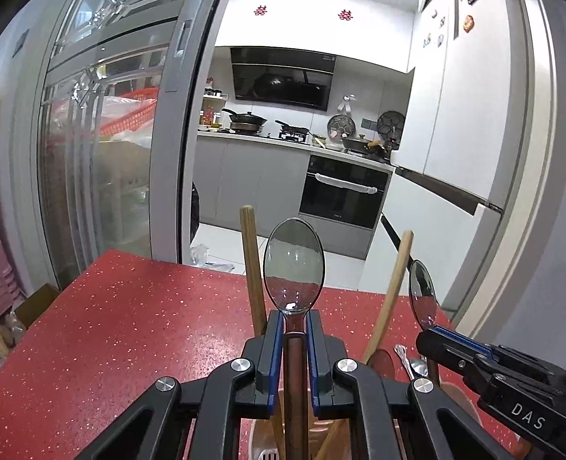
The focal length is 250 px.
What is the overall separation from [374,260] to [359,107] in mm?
1522

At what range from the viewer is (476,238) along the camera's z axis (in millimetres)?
425

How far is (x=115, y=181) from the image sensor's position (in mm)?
537

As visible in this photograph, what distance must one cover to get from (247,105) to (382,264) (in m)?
1.916

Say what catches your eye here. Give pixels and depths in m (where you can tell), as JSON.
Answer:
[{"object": "glass sliding door", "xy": [105, 160]}, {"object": "red speckled table", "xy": [113, 320], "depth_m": 0.288}, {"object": "steel spoon", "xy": [420, 366], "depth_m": 0.285}, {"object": "brown spoon", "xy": [382, 362]}]

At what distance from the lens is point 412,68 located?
140.8 cm

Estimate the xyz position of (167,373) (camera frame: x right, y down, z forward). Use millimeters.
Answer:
(-143, 169, 236)

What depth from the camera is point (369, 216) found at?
179.6 centimetres

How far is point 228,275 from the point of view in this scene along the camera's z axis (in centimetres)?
46.9

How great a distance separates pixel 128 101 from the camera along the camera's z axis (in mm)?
475

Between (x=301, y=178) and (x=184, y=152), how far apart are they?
143.8cm

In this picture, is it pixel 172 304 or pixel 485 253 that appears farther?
pixel 485 253

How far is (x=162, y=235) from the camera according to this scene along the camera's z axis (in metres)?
0.462

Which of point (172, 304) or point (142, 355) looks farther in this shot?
point (172, 304)

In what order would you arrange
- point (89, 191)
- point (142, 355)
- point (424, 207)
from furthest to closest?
point (424, 207), point (89, 191), point (142, 355)

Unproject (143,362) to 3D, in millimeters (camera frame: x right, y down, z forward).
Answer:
(-179, 160, 240)

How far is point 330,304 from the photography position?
429mm

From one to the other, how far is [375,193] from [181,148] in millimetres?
1576
